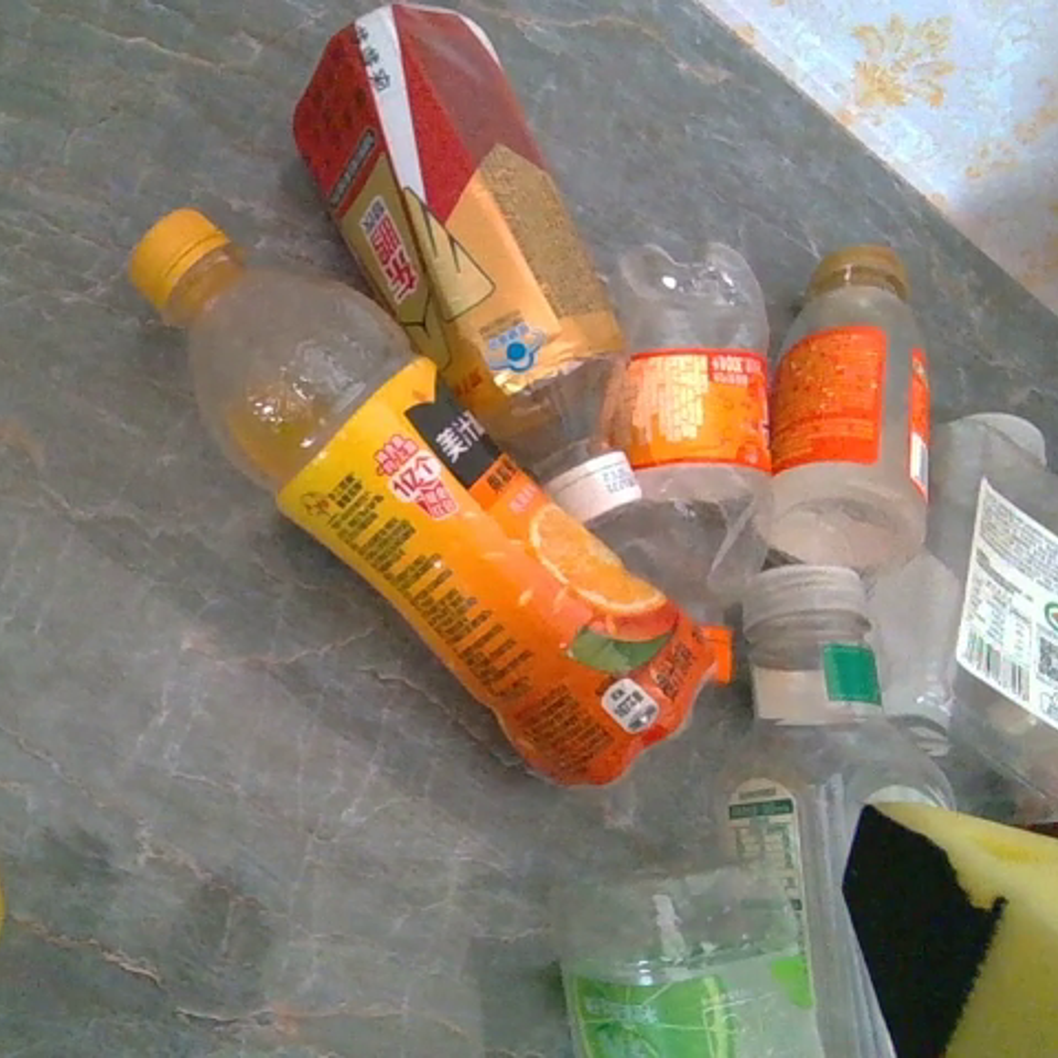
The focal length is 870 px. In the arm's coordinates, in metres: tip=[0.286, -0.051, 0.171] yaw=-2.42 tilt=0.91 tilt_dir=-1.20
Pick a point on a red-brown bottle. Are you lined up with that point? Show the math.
Red-brown bottle: pixel (441, 188)
Going straight down, the gripper lands at: (184, 871)
Offset right in the image ≈ 0.050 m
Offset up in the image ≈ 0.198 m
Image right, in the arm's axes = (cos(yaw), sin(yaw)) = (cos(-2.42), sin(-2.42)) = (-0.751, -0.661)
Image up, in the arm's axes = (-sin(yaw), cos(yaw)) = (0.661, -0.751)
Move = offset right × image right + offset up × image up = 0.050 × (-0.751, -0.661) + 0.198 × (0.661, -0.751) = (0.093, -0.182) m
Target = tip + move = (0.286, -0.051) + (0.093, -0.182) = (0.379, -0.233) m
Length of the move = √(0.093² + (-0.182)²) = 0.204 m
Lined up (within 0.02 m)? 0.204 ≥ 0.02, so no
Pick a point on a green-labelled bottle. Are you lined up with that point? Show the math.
Green-labelled bottle: pixel (695, 981)
Going straight down, the gripper lands at: (184, 871)
Offset right in the image ≈ 0.117 m
Offset up in the image ≈ -0.026 m
Image right, in the arm's axes = (cos(yaw), sin(yaw)) = (cos(-2.42), sin(-2.42)) = (-0.751, -0.661)
Image up, in the arm's axes = (-sin(yaw), cos(yaw)) = (0.661, -0.751)
Move = offset right × image right + offset up × image up = 0.117 × (-0.751, -0.661) + (-0.026) × (0.661, -0.751) = (-0.105, -0.058) m
Target = tip + move = (0.286, -0.051) + (-0.105, -0.058) = (0.181, -0.109) m
Length of the move = √((-0.105)² + (-0.058)²) = 0.120 m
Lined up (within 0.02 m)? 0.120 ≥ 0.02, so no
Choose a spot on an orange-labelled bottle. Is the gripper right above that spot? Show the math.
Orange-labelled bottle: pixel (463, 543)
Going straight down, the gripper lands at: (184, 871)
Offset right in the image ≈ 0.057 m
Offset up in the image ≈ 0.082 m
Image right, in the arm's axes = (cos(yaw), sin(yaw)) = (cos(-2.42), sin(-2.42)) = (-0.751, -0.661)
Image up, in the arm's axes = (-sin(yaw), cos(yaw)) = (0.661, -0.751)
Move = offset right × image right + offset up × image up = 0.057 × (-0.751, -0.661) + 0.082 × (0.661, -0.751) = (0.011, -0.099) m
Target = tip + move = (0.286, -0.051) + (0.011, -0.099) = (0.297, -0.150) m
Length of the move = √(0.011² + (-0.099)²) = 0.100 m
Lined up (within 0.02 m)? 0.100 ≥ 0.02, so no
